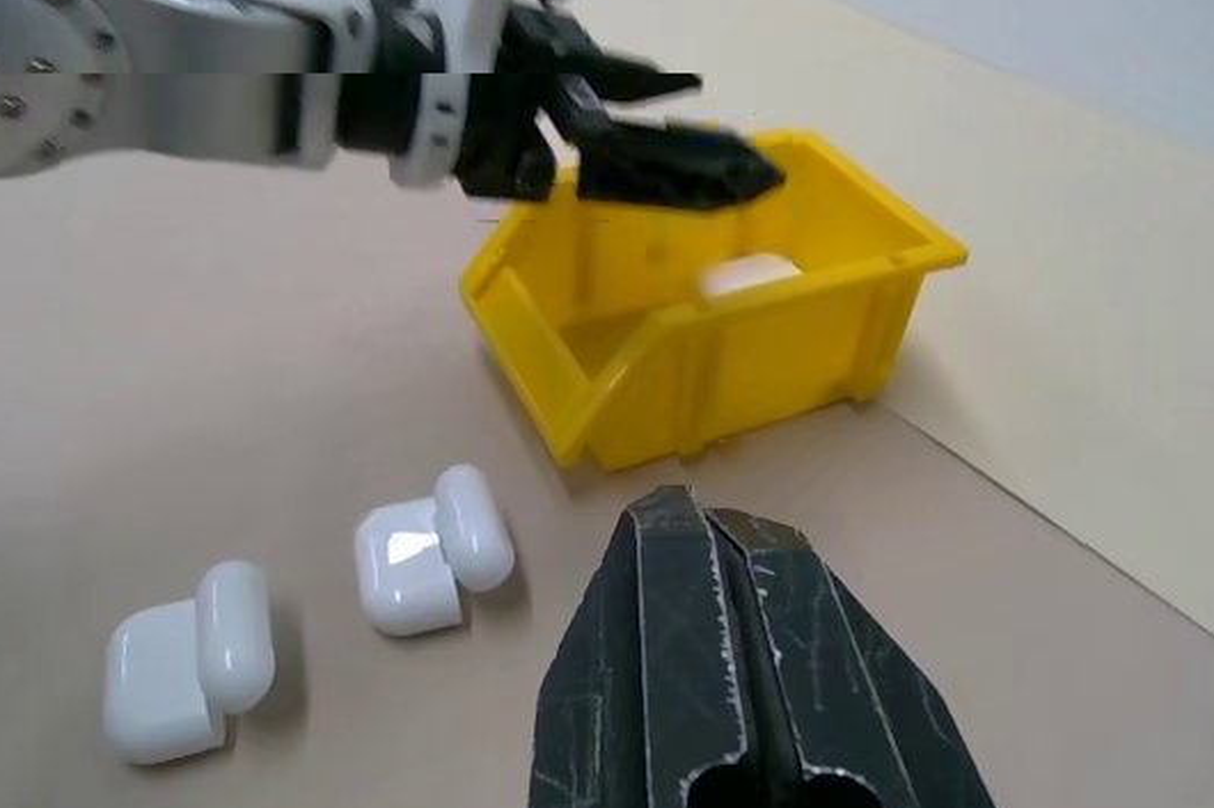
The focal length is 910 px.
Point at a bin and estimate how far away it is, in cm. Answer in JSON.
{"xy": [633, 367], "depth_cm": 32.4}
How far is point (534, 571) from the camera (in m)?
0.325
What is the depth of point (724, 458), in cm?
37.4
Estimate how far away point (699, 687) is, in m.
0.062
